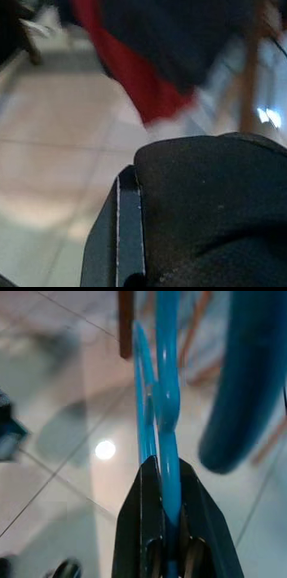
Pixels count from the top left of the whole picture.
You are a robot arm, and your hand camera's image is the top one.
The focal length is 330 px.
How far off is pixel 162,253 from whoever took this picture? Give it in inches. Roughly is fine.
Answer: 3 in.
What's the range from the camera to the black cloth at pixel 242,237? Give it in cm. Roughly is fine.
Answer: 7 cm.
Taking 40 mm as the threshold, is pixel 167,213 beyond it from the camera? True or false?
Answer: True.
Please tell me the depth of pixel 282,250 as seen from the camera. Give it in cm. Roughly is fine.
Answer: 7 cm.
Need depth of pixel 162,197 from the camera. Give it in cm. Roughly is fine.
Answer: 8 cm.
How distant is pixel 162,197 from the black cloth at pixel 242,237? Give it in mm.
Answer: 20 mm.
